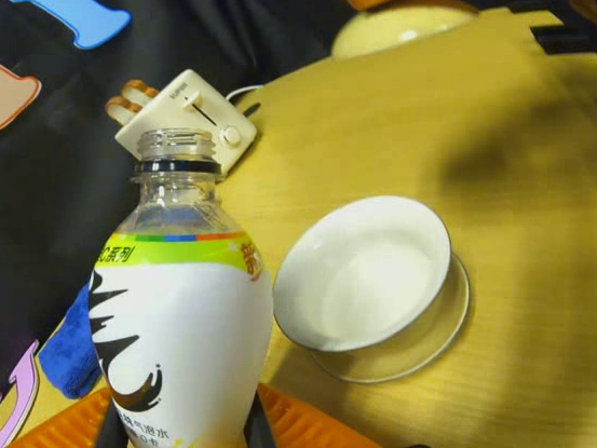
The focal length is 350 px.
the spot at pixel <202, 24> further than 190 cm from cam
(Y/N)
N.
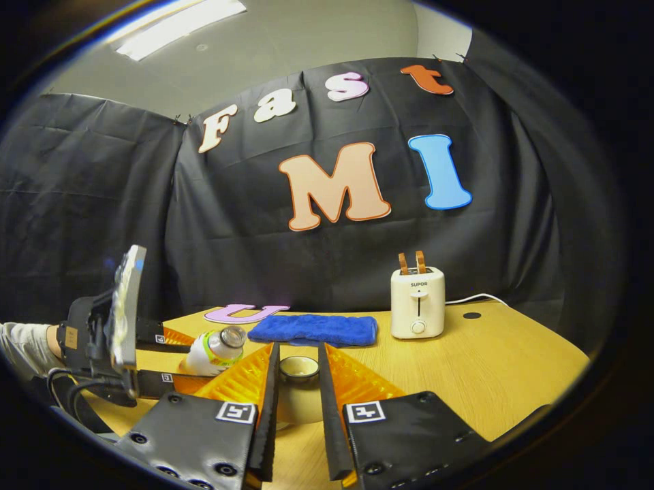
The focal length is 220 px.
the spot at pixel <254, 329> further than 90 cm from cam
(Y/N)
N.
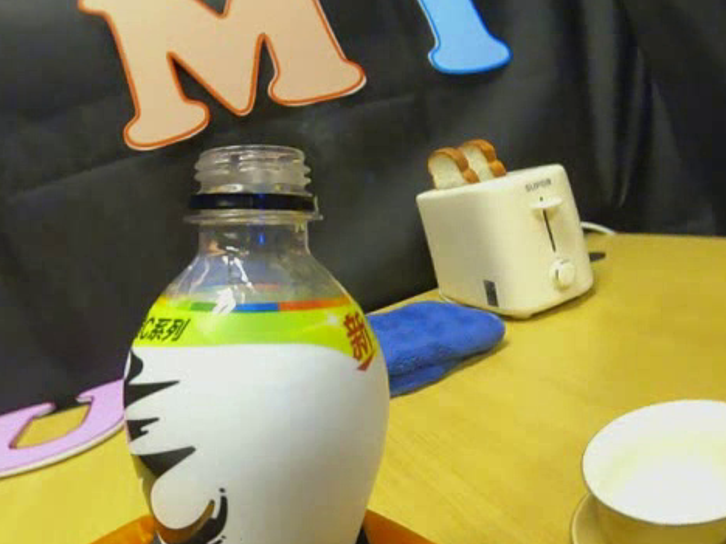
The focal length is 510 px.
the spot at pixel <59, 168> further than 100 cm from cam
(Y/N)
N.
